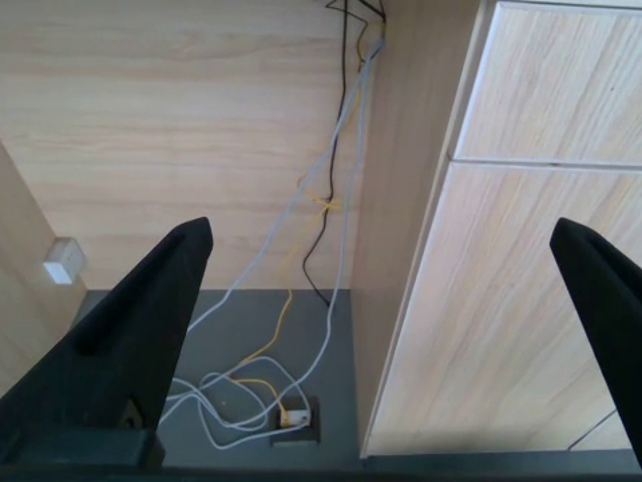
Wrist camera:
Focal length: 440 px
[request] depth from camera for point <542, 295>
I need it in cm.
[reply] From the lens, point <542, 295> is about 50.7 centimeters away.
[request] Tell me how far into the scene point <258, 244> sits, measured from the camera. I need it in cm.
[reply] From the viewpoint of this photo, point <258, 244> is 110.6 centimeters away.
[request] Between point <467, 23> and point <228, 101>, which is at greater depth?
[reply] Between point <467, 23> and point <228, 101>, the greater distance from the camera belongs to point <228, 101>.
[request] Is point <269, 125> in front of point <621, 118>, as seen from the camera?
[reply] no
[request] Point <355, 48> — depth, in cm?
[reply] Point <355, 48> has a depth from the camera of 76.5 centimeters.
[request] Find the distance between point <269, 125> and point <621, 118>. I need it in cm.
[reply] Point <269, 125> and point <621, 118> are 64.7 centimeters apart.
